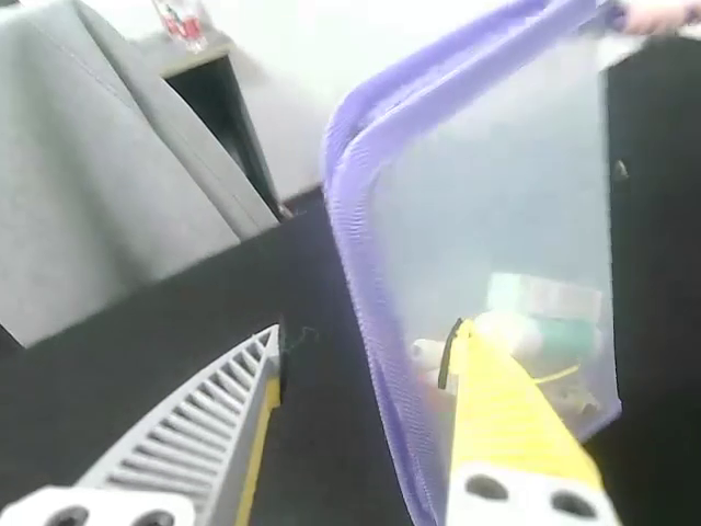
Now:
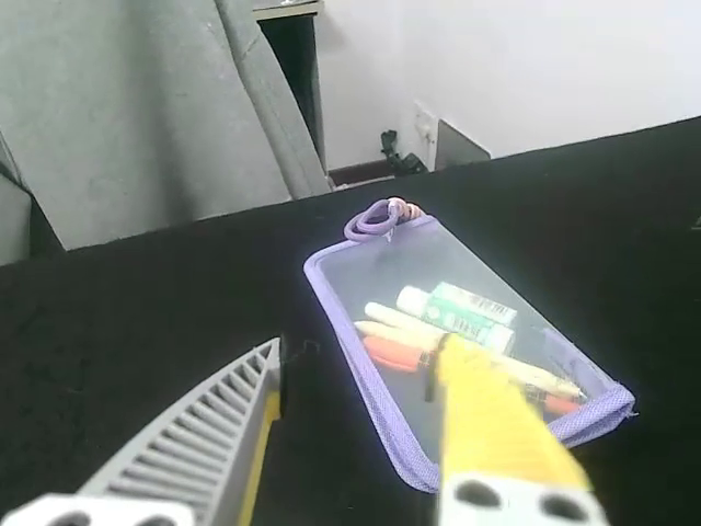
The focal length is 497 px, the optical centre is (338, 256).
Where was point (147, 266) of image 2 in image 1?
[102, 343]
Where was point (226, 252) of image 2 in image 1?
[180, 309]
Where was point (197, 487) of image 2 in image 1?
on the gripper
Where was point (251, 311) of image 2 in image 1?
hidden
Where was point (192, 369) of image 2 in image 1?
hidden
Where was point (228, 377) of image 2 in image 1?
on the gripper
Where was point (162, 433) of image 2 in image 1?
on the gripper
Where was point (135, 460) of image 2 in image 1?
on the gripper
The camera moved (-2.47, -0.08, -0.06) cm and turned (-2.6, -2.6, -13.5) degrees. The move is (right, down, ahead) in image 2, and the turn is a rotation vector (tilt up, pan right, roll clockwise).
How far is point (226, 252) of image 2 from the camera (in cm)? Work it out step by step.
In image 1: (180, 309)
Lens distortion: small
Corrected for the turn = (180, 309) rotated by (2.6, 2.6, 13.5) degrees = (199, 251)
Disparity in x = 199 - 226 = -27 px
Pixels from centre = 199 - 338 = -139 px
Depth = (focal length * move right - pixels from centre * move ahead) / disparity = (497 * (-2.47) - (-139) * (-0.06)) / (-27) = (-1227.59 - 8.34) / (-27) = -1235.93 / (-27) = 45.8 cm
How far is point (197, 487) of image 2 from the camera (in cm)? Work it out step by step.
In image 1: it moves with the camera, so can't triangulate
Estimated depth ≈ 8.1 cm
